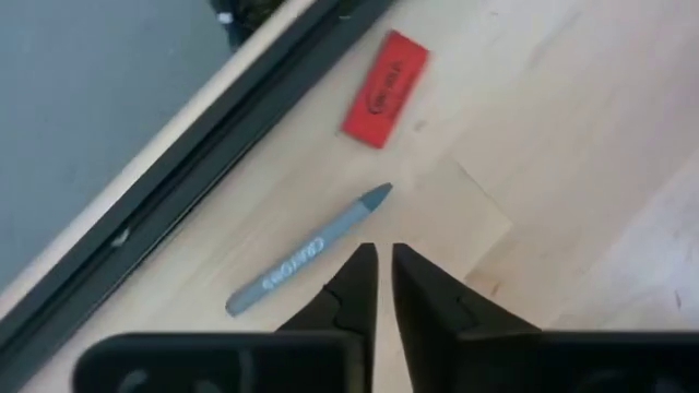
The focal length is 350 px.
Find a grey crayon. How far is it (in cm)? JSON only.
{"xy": [309, 250], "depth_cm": 15.3}
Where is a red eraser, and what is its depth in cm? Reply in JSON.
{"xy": [384, 88], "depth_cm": 14.9}
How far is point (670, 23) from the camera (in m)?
0.165
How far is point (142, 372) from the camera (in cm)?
3.6
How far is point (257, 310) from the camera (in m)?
0.153
